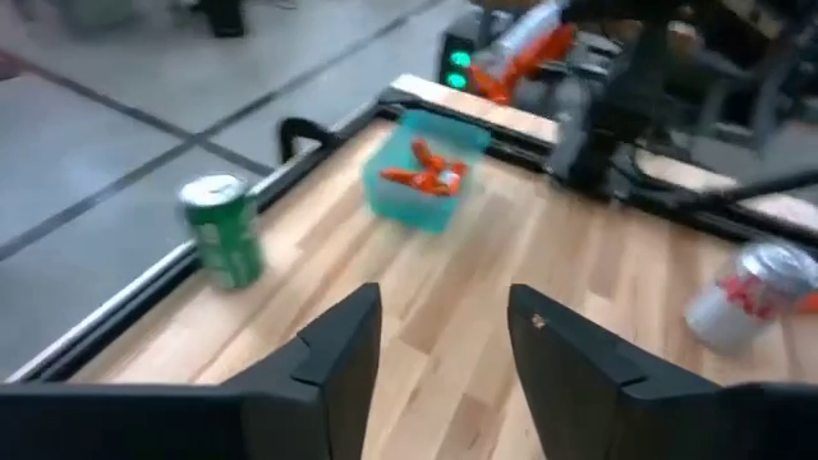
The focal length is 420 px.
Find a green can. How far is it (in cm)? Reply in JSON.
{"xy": [217, 198], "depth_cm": 37.4}
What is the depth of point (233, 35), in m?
3.073
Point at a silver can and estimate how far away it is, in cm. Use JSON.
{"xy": [762, 286], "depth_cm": 39.2}
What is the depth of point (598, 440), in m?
0.066
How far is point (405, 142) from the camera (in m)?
0.644
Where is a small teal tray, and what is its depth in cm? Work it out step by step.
Location: (458, 141)
Edges: (379, 150), (470, 188)
Size in pixels = sqrt((470 - 379)**2 + (188 - 150)**2) = 99 px
Real size ~ 14.4 cm
Distance from the camera = focal length * real size / size in pixels = 420 * 14.4 / 99 = 61.1 cm
